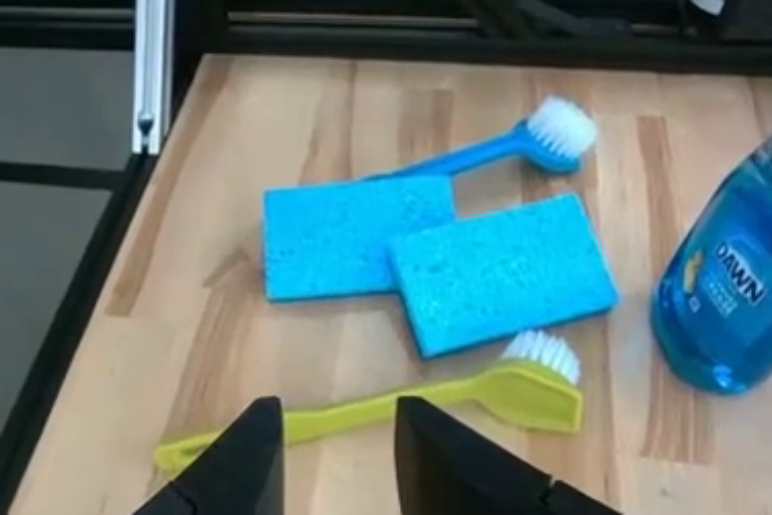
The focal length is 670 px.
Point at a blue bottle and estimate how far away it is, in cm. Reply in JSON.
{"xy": [770, 263], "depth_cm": 25.1}
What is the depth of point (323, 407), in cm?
31.1
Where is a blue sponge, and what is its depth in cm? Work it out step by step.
Position in the image: (502, 273)
Edges: (404, 299), (598, 247)
Span in pixels = sqrt((598 - 404)**2 + (299 - 247)**2) = 201 px
True span ~ 10.3 cm
Distance from the camera = focal length * true span / span in pixels = 670 * 10.3 / 201 = 34.3 cm
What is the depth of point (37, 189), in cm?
165.2
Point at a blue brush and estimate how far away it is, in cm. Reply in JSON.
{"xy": [551, 138], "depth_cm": 37.9}
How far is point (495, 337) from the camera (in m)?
0.329
